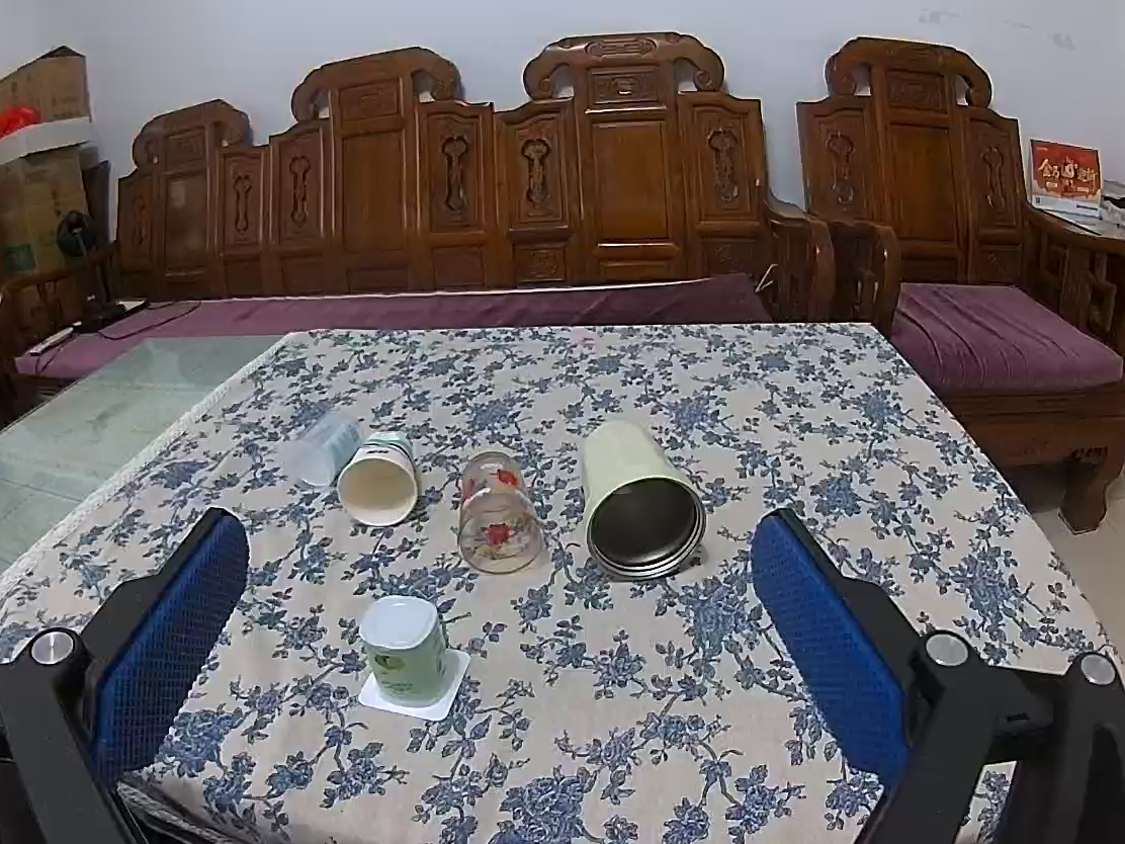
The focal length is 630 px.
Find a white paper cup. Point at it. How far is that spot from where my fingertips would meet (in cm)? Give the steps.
Where the fingertips would meet: pixel (505, 514), depth ≈ 12.9 cm
White paper cup: pixel (381, 476), depth ≈ 54.0 cm
Ahead = object depth - fingertip depth = 54.0 - 12.9 = 41.1 cm
Right of the fingertips ≈ -10.6 cm
Down from the fingertips ≈ 8.2 cm
Straight-line distance = sqrt(ahead^2 + right^2 + down^2) = sqrt(41.1^2 + (-10.6)^2 + 8.2^2) = 43.2 cm
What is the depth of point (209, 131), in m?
1.80
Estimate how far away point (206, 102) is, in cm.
181.3
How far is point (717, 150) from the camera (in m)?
1.47
